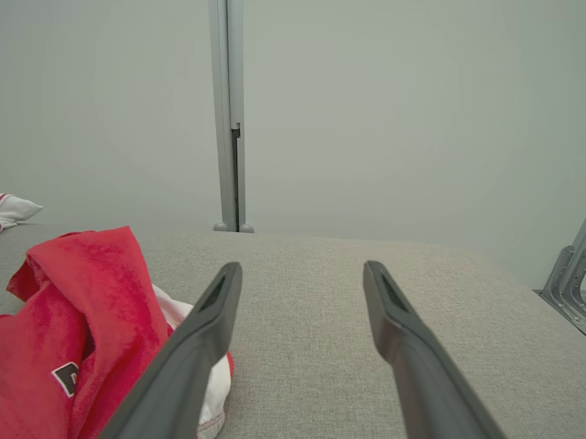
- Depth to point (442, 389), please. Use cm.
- 5.9 centimeters from the camera.
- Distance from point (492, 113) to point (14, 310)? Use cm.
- About 93.2 centimeters apart.
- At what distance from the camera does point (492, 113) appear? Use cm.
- Estimated at 72.7 centimeters.
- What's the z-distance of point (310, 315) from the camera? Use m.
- Around 0.297 meters.
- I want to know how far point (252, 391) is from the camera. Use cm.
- It's 21.5 centimeters away.
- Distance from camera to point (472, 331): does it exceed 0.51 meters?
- no
